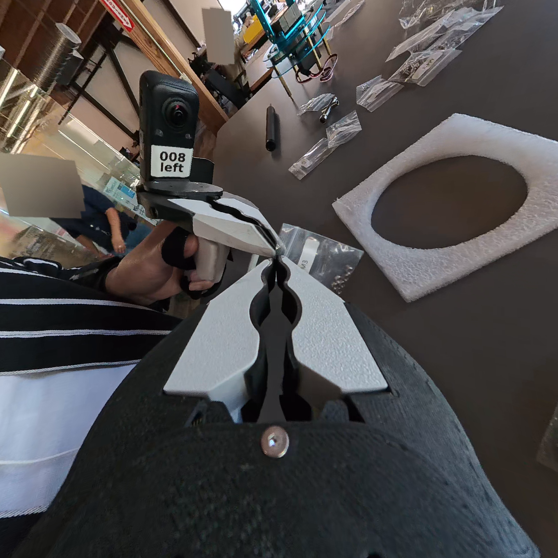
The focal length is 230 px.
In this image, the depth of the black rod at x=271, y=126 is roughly 41.1cm.
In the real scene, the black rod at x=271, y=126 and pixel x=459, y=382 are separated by 44.6cm, point to point.
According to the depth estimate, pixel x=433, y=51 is 25.5cm from the camera.
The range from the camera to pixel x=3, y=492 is 11.8cm.
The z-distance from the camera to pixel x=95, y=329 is 20.7cm.
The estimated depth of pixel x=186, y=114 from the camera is 20.5cm.
